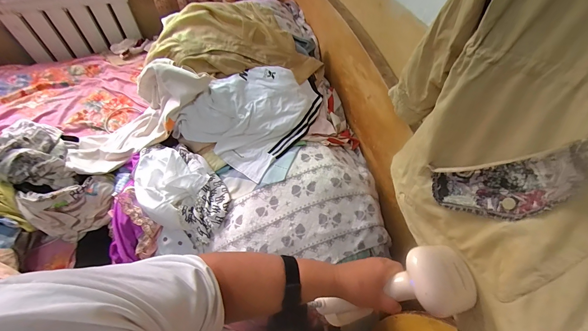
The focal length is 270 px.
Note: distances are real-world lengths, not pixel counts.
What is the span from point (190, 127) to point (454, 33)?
698mm

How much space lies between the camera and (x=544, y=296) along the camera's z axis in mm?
327

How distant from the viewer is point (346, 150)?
35.47 inches

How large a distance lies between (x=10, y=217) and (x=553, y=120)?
1.126 m

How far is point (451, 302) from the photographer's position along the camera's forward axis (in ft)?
1.205

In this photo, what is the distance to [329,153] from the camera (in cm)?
79.6

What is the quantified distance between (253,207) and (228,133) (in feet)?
0.769

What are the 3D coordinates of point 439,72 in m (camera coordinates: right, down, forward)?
(0.249, -0.160, 0.456)

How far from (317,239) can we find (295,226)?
0.222 feet

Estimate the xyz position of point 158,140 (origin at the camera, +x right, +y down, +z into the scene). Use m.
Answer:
(-0.408, -0.075, 0.801)

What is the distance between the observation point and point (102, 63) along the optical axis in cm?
99.1

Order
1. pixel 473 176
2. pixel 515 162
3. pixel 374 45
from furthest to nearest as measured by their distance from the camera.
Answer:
1. pixel 374 45
2. pixel 473 176
3. pixel 515 162

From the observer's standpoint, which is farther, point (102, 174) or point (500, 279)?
point (102, 174)

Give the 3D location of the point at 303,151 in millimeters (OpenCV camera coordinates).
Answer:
(27, -41, 787)

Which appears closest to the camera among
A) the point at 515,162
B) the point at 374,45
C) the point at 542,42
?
the point at 542,42

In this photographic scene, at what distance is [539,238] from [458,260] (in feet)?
0.382

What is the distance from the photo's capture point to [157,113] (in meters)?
0.834

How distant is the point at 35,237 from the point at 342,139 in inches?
36.94

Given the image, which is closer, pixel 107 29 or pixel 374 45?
pixel 374 45

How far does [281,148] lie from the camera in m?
0.782

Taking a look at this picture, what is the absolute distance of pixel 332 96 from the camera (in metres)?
0.977

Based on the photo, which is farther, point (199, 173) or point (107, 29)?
point (107, 29)

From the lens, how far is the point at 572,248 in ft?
1.008
